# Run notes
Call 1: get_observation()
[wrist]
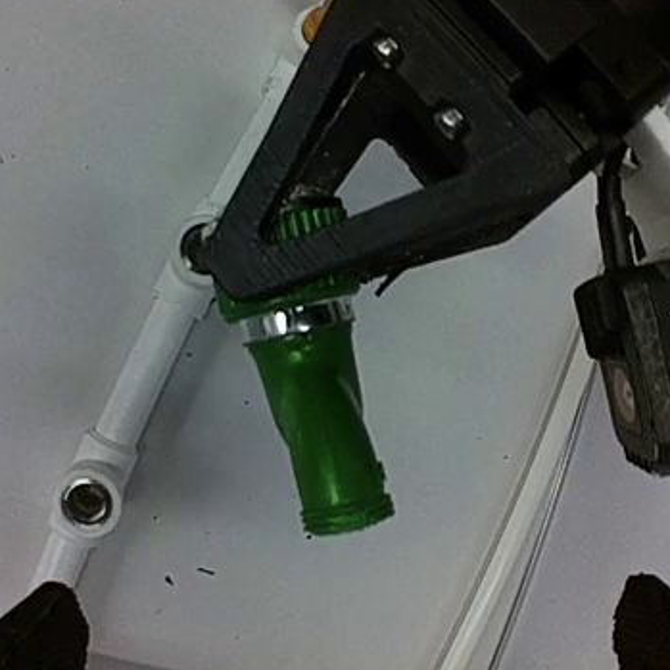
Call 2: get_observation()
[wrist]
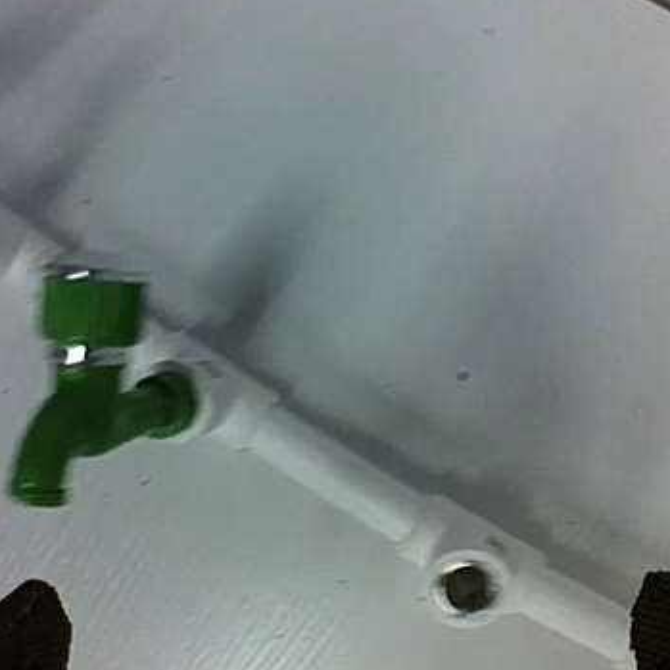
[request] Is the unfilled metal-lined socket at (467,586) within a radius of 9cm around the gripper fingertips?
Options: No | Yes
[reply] No
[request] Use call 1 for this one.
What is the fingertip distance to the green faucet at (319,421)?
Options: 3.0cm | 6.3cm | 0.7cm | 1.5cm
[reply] 6.3cm
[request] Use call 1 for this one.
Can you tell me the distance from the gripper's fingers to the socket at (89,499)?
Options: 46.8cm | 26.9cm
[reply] 26.9cm
